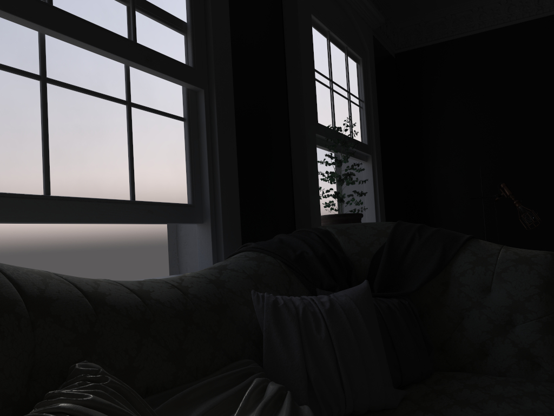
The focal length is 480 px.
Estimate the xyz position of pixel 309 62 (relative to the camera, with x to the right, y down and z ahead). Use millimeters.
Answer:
(255, -1211, 3739)

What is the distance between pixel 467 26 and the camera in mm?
6043

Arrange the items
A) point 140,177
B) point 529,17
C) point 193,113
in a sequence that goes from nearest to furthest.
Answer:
point 140,177
point 193,113
point 529,17

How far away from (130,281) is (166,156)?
1.02 metres

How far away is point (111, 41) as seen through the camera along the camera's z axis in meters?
2.04

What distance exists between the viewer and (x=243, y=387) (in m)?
1.39

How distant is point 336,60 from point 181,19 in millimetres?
2190

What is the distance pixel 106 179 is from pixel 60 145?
0.81 feet

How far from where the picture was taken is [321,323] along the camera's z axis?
1670mm

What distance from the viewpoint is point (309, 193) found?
140 inches

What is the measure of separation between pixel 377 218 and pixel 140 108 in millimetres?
3266

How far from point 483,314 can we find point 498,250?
325 millimetres

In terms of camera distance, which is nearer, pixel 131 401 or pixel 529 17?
pixel 131 401

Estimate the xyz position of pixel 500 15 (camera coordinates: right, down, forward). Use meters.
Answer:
(2.72, -2.46, 5.85)

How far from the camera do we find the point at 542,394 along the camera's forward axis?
1.79 metres

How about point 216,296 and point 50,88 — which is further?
point 50,88

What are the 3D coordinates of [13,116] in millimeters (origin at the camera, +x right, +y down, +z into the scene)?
(-947, -362, 1723)

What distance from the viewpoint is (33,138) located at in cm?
179

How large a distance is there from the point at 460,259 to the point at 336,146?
1973 millimetres

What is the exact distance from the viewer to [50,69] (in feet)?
6.13

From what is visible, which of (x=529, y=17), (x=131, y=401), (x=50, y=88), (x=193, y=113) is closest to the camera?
(x=131, y=401)

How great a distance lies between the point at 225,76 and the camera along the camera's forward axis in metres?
2.72

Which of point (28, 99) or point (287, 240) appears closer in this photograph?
point (28, 99)
